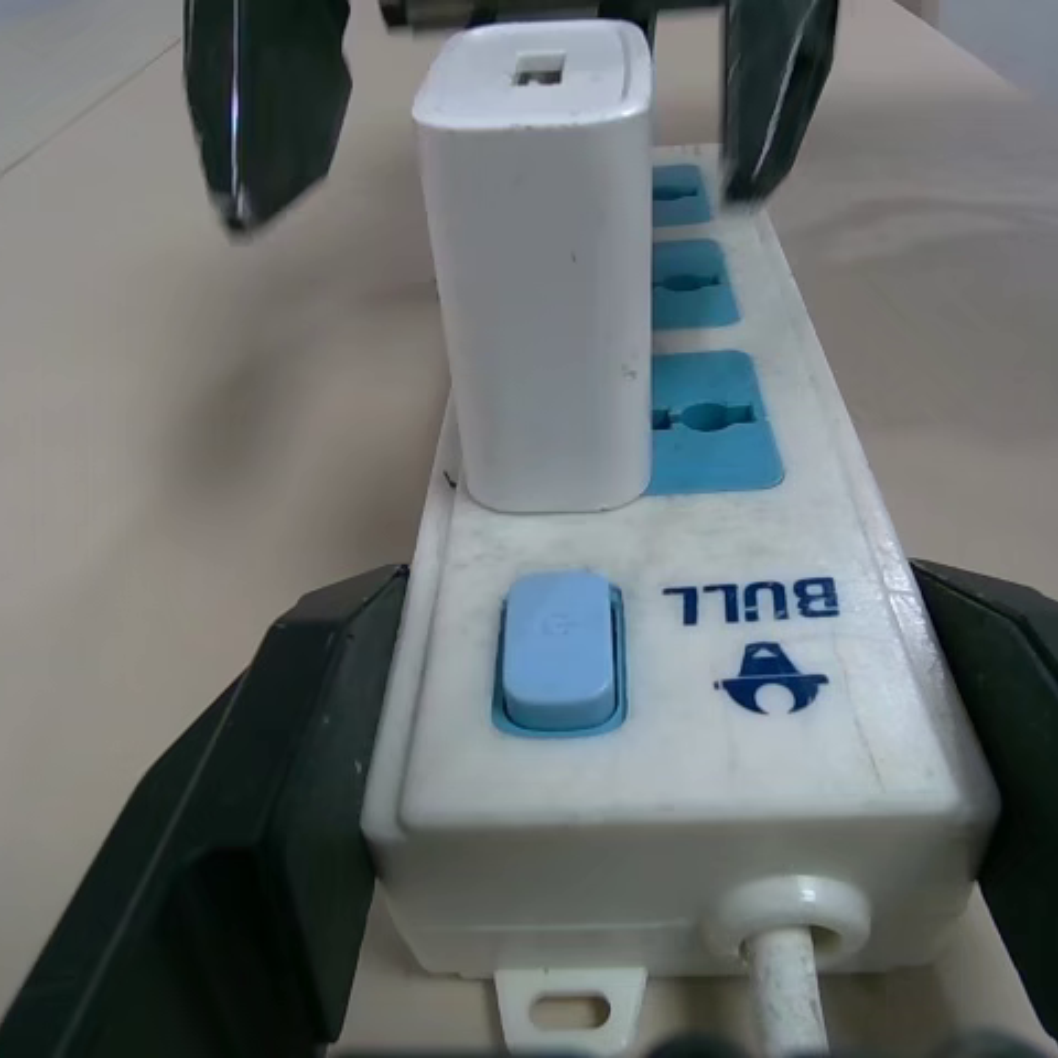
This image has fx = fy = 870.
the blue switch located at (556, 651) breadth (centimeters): 1.2
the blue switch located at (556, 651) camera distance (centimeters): 8.4
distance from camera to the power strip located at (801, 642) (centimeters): 8.8
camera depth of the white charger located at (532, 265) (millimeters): 86
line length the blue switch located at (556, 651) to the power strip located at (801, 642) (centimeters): 2.5
